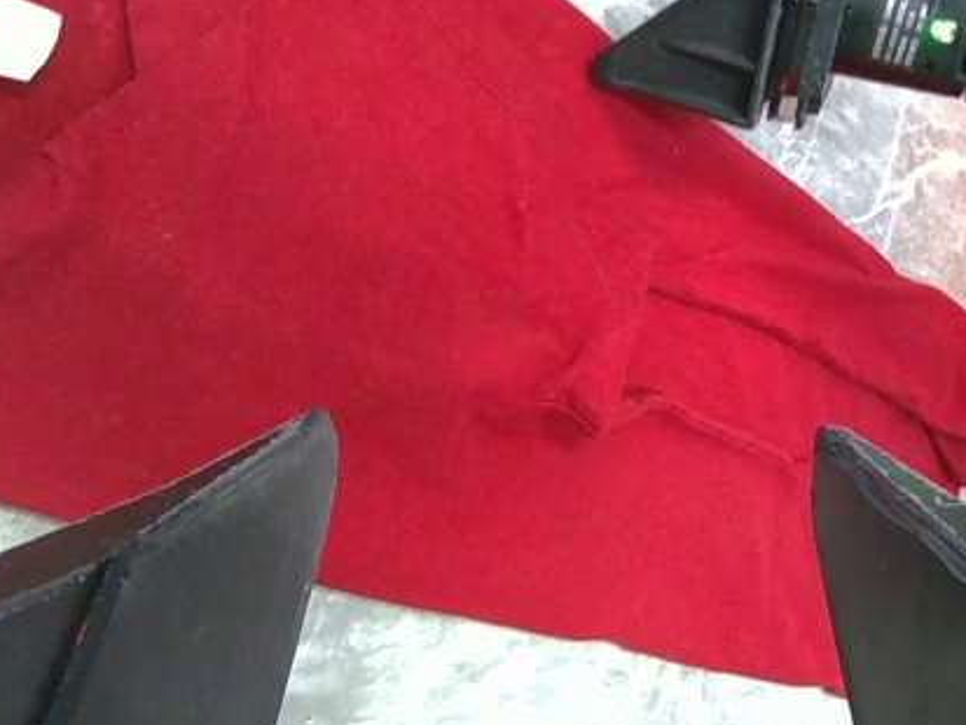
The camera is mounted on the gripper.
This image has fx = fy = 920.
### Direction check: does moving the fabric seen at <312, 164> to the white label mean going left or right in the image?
left

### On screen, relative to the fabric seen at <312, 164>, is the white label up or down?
up

